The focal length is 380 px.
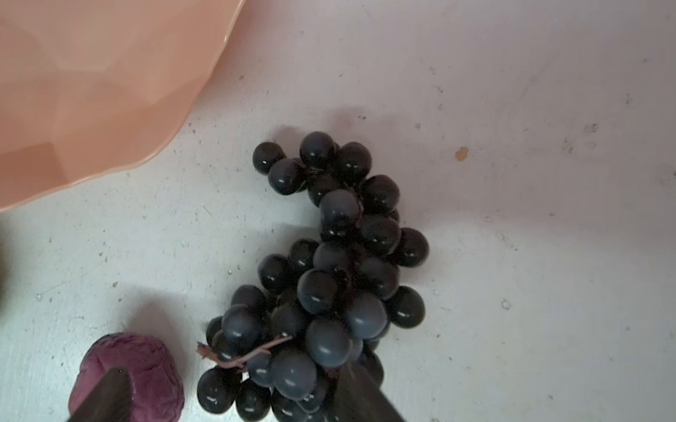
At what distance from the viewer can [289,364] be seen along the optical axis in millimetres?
162

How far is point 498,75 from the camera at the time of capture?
0.234m

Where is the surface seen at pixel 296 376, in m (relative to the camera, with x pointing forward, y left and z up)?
(0.161, 0.018, -0.062)

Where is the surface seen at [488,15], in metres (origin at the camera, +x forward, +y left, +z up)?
(0.233, -0.080, 0.104)

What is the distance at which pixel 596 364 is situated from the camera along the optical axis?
0.784ft

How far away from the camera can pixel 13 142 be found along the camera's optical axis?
0.592ft

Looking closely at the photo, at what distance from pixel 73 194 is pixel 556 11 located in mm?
300

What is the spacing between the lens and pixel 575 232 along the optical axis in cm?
23.8

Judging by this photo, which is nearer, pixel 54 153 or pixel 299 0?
pixel 54 153

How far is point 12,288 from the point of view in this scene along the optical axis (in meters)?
0.215

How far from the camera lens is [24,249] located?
8.47 inches

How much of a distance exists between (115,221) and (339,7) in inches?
7.34

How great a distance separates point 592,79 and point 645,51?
28 millimetres

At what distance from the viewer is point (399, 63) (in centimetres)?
23.0

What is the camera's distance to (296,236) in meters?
0.227

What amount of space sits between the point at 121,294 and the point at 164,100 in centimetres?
11.9

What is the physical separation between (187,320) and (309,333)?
3.89 inches

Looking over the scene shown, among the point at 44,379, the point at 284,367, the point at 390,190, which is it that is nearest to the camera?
the point at 284,367

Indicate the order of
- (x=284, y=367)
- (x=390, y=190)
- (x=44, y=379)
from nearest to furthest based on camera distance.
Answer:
(x=284, y=367) → (x=390, y=190) → (x=44, y=379)

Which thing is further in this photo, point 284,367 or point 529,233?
point 529,233

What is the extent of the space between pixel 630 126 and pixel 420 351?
0.153 m

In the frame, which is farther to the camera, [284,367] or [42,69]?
[42,69]

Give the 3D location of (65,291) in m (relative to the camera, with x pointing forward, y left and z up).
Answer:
(0.218, 0.175, -0.051)
